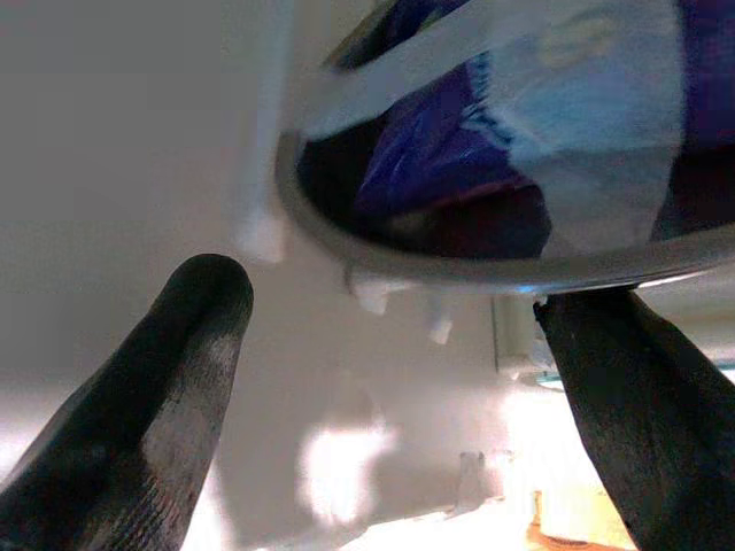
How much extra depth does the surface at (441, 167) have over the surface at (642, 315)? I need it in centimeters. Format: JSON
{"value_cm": 2.6}
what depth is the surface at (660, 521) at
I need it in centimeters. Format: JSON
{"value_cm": 6.4}
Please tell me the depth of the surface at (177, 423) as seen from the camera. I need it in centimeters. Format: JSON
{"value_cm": 6.6}
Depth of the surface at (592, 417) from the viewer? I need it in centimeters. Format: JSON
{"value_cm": 8.0}
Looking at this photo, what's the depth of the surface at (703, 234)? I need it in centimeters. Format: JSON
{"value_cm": 6.7}
